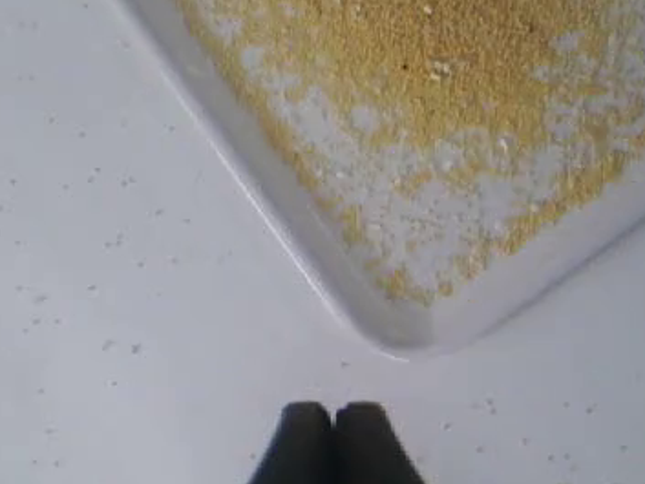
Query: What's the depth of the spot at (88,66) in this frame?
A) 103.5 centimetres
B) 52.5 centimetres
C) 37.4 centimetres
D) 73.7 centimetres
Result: C
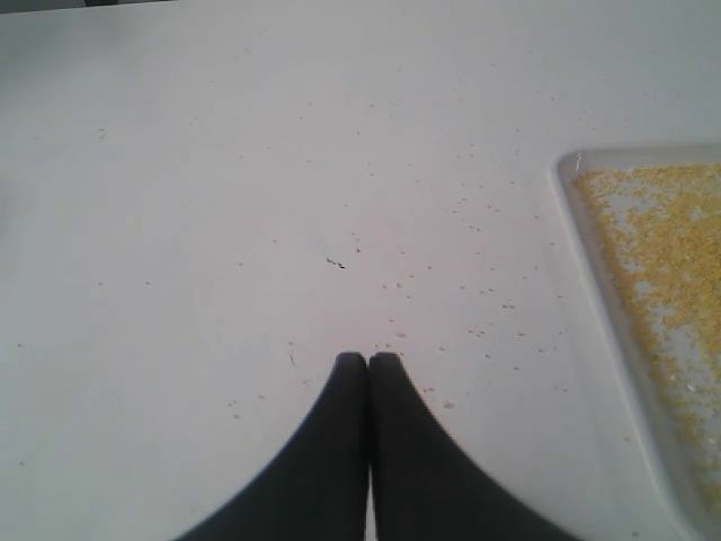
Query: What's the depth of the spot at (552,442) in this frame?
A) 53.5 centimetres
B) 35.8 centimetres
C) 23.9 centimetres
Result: C
